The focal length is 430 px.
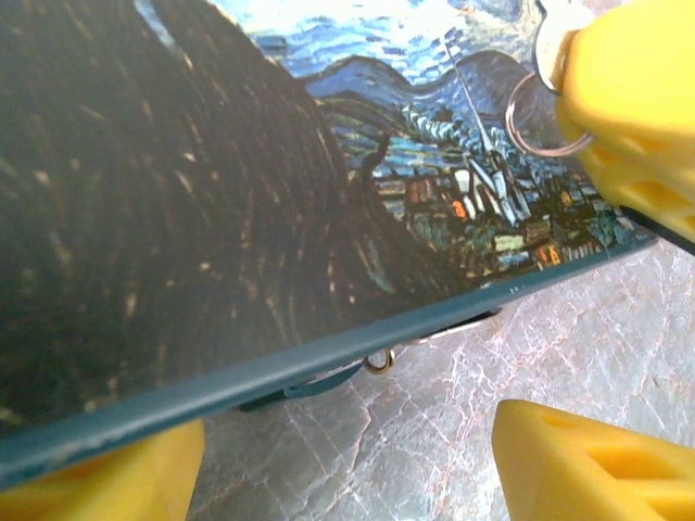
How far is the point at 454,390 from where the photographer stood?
153 millimetres

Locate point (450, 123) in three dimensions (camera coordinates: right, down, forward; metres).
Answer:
(0.018, -0.023, 0.072)

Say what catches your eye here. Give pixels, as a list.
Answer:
- wire ring [540,115]
- padlock [285,391]

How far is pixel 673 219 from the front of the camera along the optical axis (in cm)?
8.3

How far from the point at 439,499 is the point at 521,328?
0.282 ft

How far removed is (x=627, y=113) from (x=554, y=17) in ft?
0.07

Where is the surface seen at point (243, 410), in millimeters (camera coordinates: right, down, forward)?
(-25, 38, 110)

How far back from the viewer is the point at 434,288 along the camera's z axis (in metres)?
0.06

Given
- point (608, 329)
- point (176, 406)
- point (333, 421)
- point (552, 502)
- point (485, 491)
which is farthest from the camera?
point (608, 329)

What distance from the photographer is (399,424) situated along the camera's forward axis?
0.442 feet

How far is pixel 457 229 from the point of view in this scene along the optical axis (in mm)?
67

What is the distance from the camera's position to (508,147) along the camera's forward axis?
3.06 inches

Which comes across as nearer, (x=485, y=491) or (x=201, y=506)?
(x=201, y=506)

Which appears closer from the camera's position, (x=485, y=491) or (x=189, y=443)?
(x=189, y=443)

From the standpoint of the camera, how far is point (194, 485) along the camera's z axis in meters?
0.10

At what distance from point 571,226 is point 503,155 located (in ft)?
0.07

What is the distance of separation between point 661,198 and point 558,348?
0.14 metres

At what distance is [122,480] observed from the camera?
0.06 m
